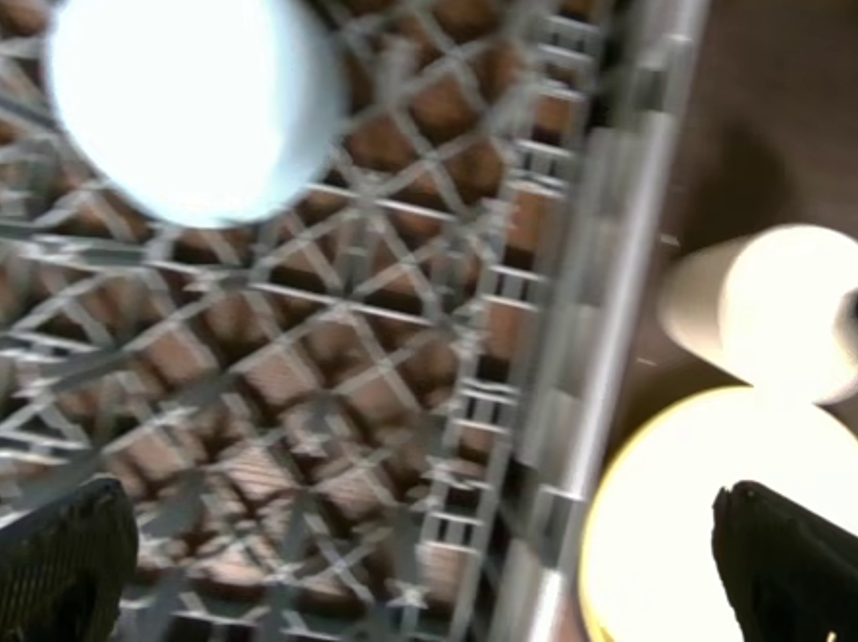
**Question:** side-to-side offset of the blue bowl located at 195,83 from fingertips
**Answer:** 3.3 inches left

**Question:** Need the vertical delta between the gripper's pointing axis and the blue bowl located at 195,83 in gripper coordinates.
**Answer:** 1.6 inches up

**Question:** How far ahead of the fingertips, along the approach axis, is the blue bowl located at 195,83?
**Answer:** Roughly 6.9 inches

